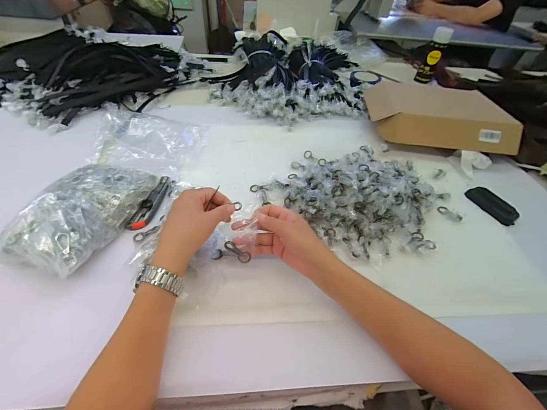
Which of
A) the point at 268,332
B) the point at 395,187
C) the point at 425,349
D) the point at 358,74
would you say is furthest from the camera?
the point at 358,74

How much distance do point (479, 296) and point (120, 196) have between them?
86.0 cm

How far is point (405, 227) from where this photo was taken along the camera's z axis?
21.06 inches

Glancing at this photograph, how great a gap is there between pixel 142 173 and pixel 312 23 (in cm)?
130.1

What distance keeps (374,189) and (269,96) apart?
463mm

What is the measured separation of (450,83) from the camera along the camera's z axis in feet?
3.58

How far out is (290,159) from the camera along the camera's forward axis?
2.232 ft

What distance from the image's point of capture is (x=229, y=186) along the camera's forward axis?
0.62m

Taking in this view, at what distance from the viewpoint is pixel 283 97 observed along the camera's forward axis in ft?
2.54

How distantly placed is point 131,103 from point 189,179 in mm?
401

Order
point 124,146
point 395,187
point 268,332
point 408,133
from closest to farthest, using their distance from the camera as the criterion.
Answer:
point 268,332 → point 395,187 → point 124,146 → point 408,133

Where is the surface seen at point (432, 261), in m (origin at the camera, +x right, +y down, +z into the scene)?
(0.287, 0.102, 0.473)

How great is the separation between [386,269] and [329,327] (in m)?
0.17

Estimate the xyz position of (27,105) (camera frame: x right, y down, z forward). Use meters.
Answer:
(-0.698, -0.282, 0.744)

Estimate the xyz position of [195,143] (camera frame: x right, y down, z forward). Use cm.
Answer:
(-20.0, -15.9, 67.3)

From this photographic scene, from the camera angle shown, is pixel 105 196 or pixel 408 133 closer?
pixel 105 196

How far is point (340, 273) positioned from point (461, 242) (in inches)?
19.33

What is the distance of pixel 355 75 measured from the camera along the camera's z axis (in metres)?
1.03

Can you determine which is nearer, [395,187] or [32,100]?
[395,187]

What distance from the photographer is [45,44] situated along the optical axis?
963mm

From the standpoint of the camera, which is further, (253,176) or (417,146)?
(417,146)

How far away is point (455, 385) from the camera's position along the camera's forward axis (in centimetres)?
31.0

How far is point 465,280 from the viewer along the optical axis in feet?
2.27
